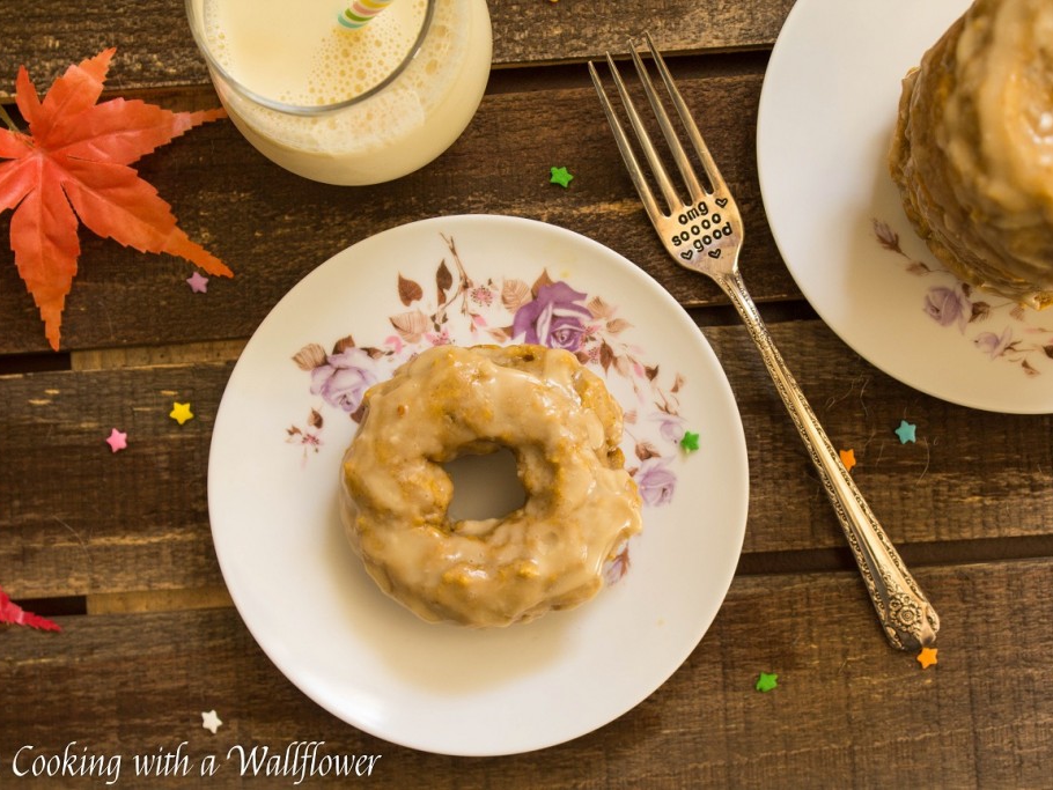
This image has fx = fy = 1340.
Input: So how far away from us is the silver fork in this picture?
Output: Approximately 381 millimetres
Input: Give the depth of the surface at (x=85, y=318) relative to the camera.
Output: Approximately 388 millimetres
Input: I'd like the distance from the camera to the fork tine @ (x=667, y=122).
Output: Approximately 380 millimetres
Input: Length of the straight line joining the white plate @ (x=338, y=590) and the fork tine @ (x=667, y=122)?
Output: Approximately 161 millimetres
Input: What's the distance to the doughnut hole @ (x=484, y=486) from the camera position?
Output: Approximately 372 millimetres
Input: Where along the depth axis is the fork handle, counting from the camera?
Output: Approximately 378 millimetres
